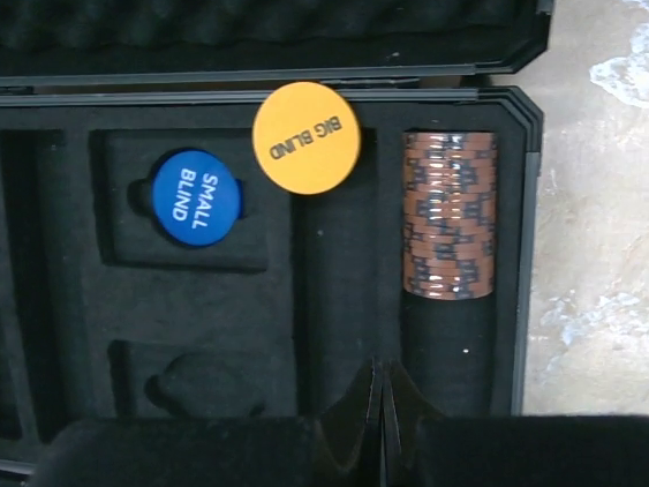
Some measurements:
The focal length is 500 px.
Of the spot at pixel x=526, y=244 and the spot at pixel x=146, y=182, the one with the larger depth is the spot at pixel x=146, y=182.
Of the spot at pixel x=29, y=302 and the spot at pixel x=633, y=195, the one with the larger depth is the spot at pixel x=29, y=302.
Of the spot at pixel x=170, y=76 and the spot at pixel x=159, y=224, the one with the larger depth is the spot at pixel x=159, y=224.
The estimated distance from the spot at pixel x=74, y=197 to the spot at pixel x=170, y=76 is 8.2 centimeters.
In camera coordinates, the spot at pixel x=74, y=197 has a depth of 26.6 centimeters.
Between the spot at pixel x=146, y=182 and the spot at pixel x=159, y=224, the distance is 2.2 centimeters.
